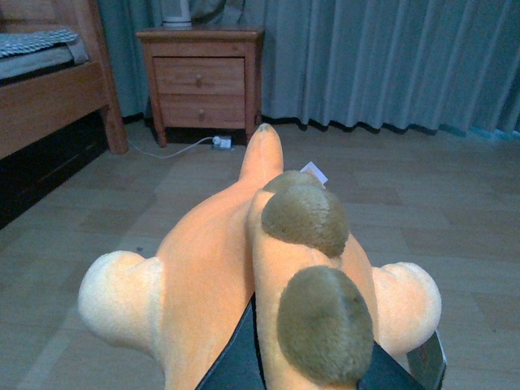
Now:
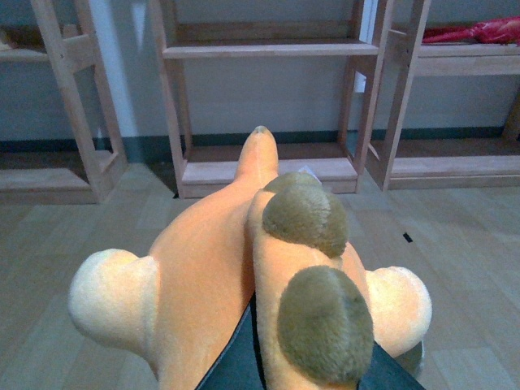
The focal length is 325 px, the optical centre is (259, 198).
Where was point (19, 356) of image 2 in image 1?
[20, 356]
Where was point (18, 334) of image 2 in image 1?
[19, 334]
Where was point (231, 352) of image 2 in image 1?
on the gripper
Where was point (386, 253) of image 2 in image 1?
[386, 254]
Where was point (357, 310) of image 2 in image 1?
on the gripper
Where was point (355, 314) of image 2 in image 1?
on the gripper
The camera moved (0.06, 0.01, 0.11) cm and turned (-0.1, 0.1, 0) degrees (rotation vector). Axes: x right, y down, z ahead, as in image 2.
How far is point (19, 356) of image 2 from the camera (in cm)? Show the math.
In image 1: (20, 356)
Lens distortion: small
Corrected for the turn = (20, 356) rotated by (0.1, -0.1, 0) degrees = (19, 356)
Shift in x = 19 - 19 = 0 px, too small to triangulate
Estimated depth ≈ 64.6 cm
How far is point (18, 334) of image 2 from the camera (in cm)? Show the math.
In image 1: (19, 334)
Lens distortion: small
Corrected for the turn = (19, 334) rotated by (0.1, -0.1, 0) degrees = (18, 334)
Shift in x = 18 - 18 = 0 px, too small to triangulate
Estimated depth ≈ 68.1 cm
